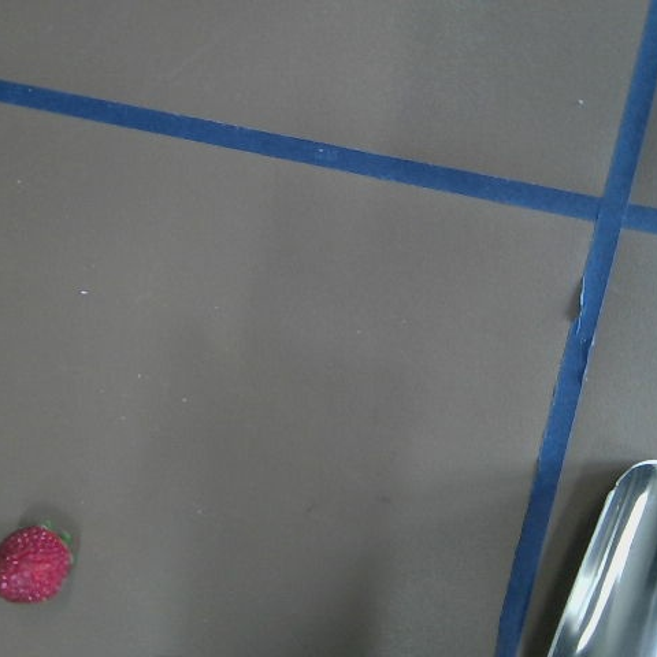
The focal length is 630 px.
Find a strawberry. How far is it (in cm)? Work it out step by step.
Position in the image: (33, 557)
Opposite edges: (32, 526), (32, 601)
Apparent size = 601 - 526 = 75 px
Real size ≈ 3.1 cm
Depth = focal length * real size / apparent size = 630 * 3.1 / 75 = 26.0 cm
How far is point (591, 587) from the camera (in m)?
0.251
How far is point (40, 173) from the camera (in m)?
0.286
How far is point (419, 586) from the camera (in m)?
0.267
